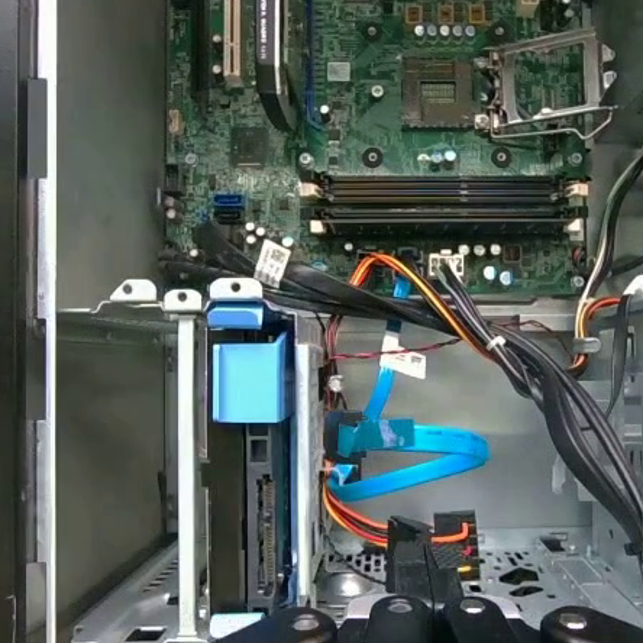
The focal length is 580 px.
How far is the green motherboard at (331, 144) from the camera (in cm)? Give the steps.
True span ≈ 24.5 cm
Edges: (167, 144), (584, 144)
Span in pixels = 584 − 167 = 417 px
Depth = focal length × true span ÷ span in pixels = 580 × 24.5 ÷ 417 = 34.1 cm
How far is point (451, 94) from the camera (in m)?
0.337
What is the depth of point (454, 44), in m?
0.339
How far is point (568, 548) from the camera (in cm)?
34.2
